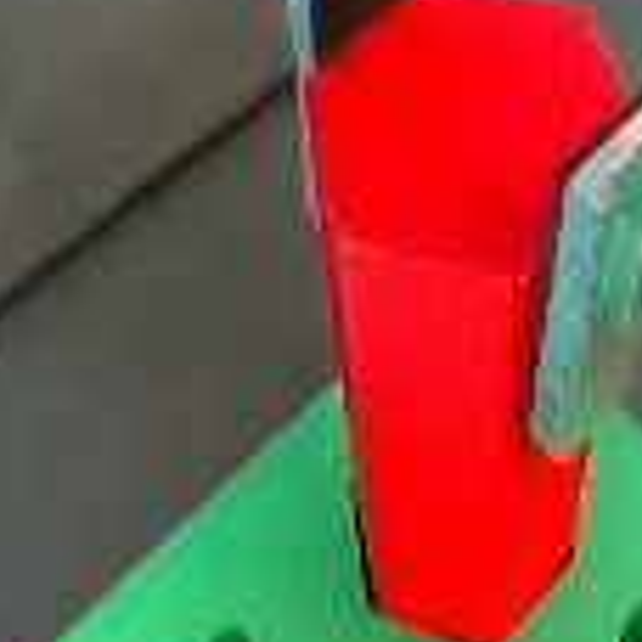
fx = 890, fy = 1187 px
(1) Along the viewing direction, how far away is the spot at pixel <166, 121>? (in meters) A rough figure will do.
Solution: 0.35 m.
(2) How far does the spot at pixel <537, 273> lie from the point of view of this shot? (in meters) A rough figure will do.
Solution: 0.12 m.
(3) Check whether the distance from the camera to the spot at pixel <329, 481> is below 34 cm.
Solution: Yep.
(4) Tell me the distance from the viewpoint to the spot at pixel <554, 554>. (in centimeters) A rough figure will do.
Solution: 18 cm.
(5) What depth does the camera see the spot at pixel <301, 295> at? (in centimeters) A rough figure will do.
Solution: 31 cm.
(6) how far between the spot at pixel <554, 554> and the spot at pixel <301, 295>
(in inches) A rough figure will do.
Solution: 6 in.
